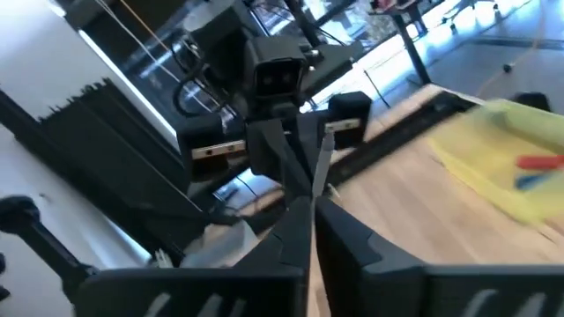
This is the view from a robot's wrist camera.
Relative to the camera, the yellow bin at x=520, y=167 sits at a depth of 41 cm.
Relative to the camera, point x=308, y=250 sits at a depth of 7 cm.
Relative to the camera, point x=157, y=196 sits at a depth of 310 cm.
